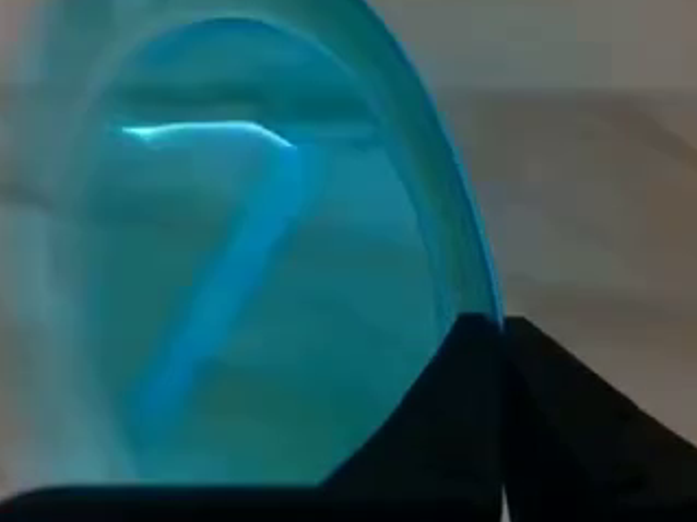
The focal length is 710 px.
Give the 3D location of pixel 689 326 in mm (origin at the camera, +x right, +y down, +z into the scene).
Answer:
(76, 15, 151)

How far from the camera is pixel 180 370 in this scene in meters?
0.260

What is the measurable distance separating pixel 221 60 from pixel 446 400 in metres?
0.158

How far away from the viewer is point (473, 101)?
0.548 feet

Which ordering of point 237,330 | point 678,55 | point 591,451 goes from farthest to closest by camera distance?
point 237,330 > point 678,55 > point 591,451

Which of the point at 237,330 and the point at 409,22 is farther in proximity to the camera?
the point at 237,330

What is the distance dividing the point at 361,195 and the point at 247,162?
0.134 ft

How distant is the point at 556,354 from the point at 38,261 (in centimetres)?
25.5

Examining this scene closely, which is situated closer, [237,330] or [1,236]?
[237,330]

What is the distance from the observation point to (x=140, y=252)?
255 mm

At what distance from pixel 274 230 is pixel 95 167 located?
3.24 inches

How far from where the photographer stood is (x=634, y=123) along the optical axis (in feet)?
0.478

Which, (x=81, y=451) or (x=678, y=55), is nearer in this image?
(x=678, y=55)

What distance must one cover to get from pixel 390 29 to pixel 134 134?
0.340 ft

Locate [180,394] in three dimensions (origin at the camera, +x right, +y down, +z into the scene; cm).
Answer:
(-5.9, 4.7, 26.3)

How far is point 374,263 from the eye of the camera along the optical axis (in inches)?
7.64

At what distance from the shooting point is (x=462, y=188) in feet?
0.571

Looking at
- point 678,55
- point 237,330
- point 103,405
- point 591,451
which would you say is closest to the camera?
point 591,451

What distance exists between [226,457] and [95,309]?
0.076 metres

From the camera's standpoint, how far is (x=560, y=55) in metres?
0.151

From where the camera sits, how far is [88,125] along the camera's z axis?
0.830ft

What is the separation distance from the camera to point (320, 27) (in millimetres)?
185

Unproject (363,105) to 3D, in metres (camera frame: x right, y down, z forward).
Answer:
(0.004, -0.040, 0.182)
